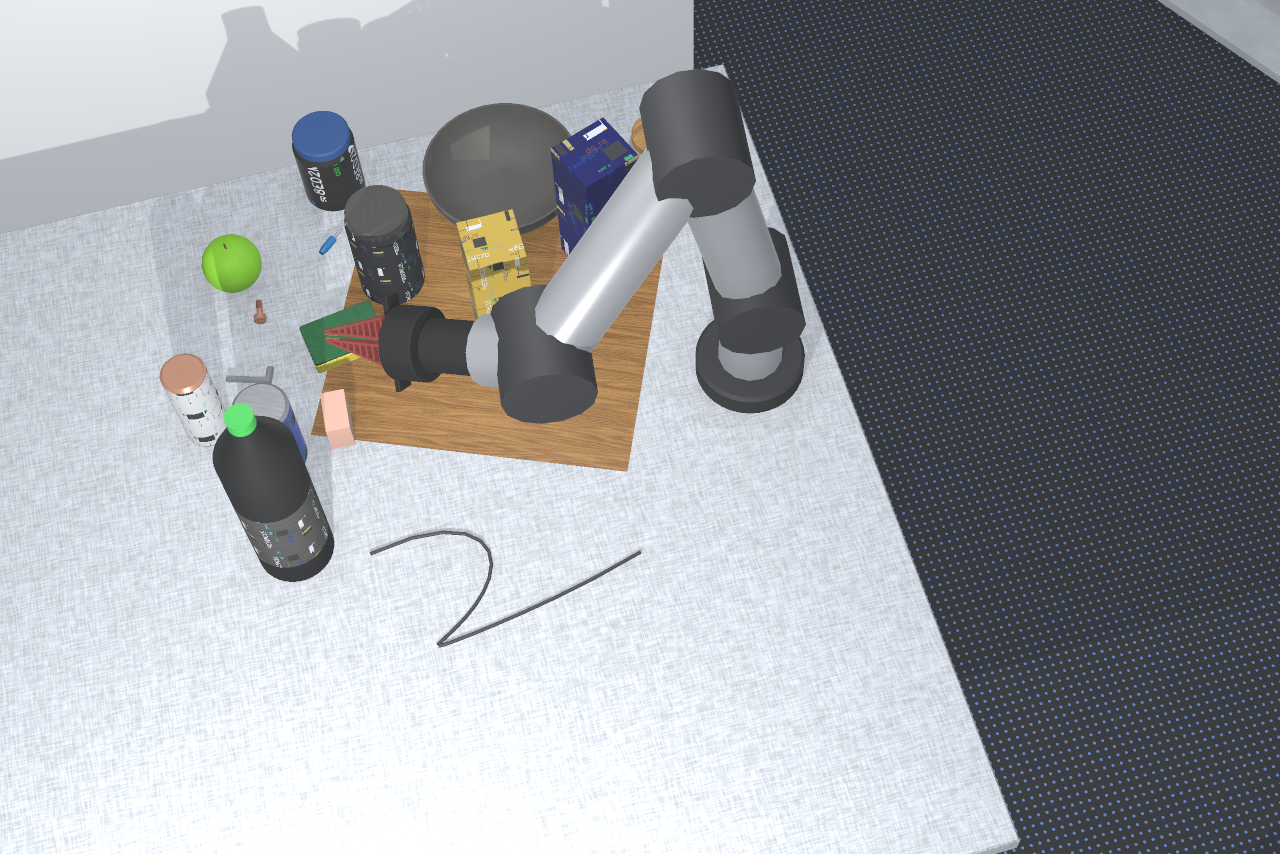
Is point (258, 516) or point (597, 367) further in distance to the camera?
point (597, 367)

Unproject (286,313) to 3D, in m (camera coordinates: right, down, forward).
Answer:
(-0.436, -0.140, 2.306)

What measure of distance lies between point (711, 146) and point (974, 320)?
164.9 cm

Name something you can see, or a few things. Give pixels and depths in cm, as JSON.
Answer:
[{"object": "can", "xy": [194, 398], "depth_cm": 211.9}, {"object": "jar", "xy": [384, 243], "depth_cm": 218.8}]

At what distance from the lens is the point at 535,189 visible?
2381mm

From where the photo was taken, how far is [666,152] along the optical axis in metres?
1.803

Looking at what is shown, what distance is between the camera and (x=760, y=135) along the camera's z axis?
355.5 cm

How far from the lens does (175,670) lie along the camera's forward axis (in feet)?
6.836

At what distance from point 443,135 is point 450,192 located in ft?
0.237

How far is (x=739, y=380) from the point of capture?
2203mm

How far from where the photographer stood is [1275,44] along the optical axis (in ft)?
11.834

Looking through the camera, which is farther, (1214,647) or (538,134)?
(1214,647)

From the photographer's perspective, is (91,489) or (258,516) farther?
(91,489)

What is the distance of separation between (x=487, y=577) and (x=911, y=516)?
121.6cm

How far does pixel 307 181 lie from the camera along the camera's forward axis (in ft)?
7.638

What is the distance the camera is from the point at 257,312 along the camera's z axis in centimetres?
229.5

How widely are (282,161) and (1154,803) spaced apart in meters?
1.650

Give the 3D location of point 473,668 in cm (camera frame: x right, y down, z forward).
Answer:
(-18.5, 26.8, 207.6)
